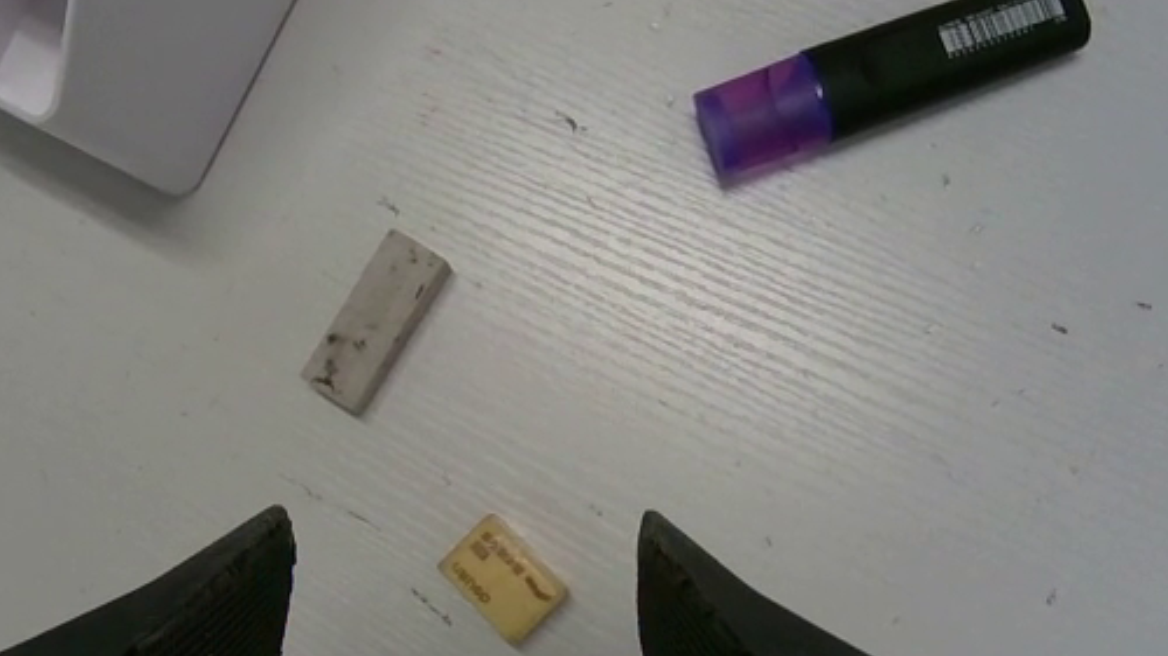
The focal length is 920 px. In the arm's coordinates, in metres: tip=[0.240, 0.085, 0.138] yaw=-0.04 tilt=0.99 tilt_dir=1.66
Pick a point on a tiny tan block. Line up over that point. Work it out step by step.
Tiny tan block: pixel (491, 568)
Going straight down, the gripper lands at: (561, 523)
Error right in the image: about -0.019 m
Error up in the image: about -0.013 m
Image right, in the arm's axes = (cos(yaw), sin(yaw)) = (cos(-0.04), sin(-0.04)) = (0.999, -0.040)
Image up, in the arm's axes = (-sin(yaw), cos(yaw)) = (0.040, 0.999)
Move = error right * image right + error up * image up = -0.019 * (0.999, -0.040) + (-0.013) * (0.040, 0.999) = (-0.020, -0.012) m
Target = tip + move = (0.240, 0.085) + (-0.020, -0.012) = (0.220, 0.073) m
Length of the move = sqrt((-0.020)^2 + (-0.012)^2) = 0.023 m
Already lined up (within 0.02 m)? 0.023 >= 0.02, so no
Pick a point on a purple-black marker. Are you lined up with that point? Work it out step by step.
Purple-black marker: pixel (865, 78)
Going straight down, the gripper lands at: (561, 523)
Error right in the image: about 0.086 m
Error up in the image: about 0.123 m
Image right, in the arm's axes = (cos(yaw), sin(yaw)) = (cos(-0.04), sin(-0.04)) = (0.999, -0.040)
Image up, in the arm's axes = (-sin(yaw), cos(yaw)) = (0.040, 0.999)
Move = error right * image right + error up * image up = 0.086 * (0.999, -0.040) + 0.123 * (0.040, 0.999) = (0.091, 0.119) m
Target = tip + move = (0.240, 0.085) + (0.091, 0.119) = (0.331, 0.204) m
Length of the move = sqrt(0.091^2 + 0.119^2) = 0.150 m
Lined up (within 0.02 m)? 0.150 >= 0.02, so no
